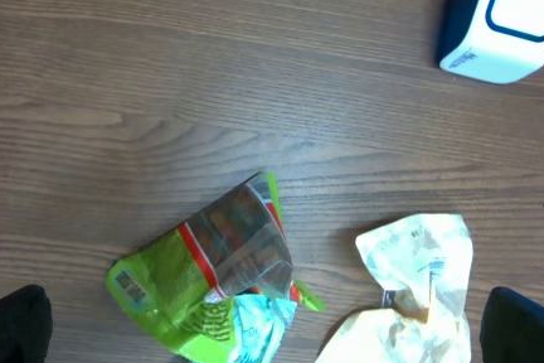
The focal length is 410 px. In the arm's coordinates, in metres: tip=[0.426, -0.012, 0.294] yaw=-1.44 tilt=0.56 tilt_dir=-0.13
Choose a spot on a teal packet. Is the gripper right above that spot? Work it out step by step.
Teal packet: pixel (262, 314)
Spot straight below the gripper: (209, 229)
Error right in the image: about 0.044 m
Error up in the image: about -0.069 m
Image right, in the arm's axes = (cos(yaw), sin(yaw)) = (cos(-1.44), sin(-1.44)) = (0.130, -0.991)
Image up, in the arm's axes = (-sin(yaw), cos(yaw)) = (0.991, 0.130)
Move = error right * image right + error up * image up = 0.044 * (0.130, -0.991) + (-0.069) * (0.991, 0.130) = (-0.063, -0.053) m
Goal = tip + move = (0.426, -0.012) + (-0.063, -0.053) = (0.363, -0.065) m
Distance to move = sqrt((-0.063)^2 + (-0.053)^2) = 0.082 m
Lined up (within 0.02 m)? 0.082 >= 0.02, so no
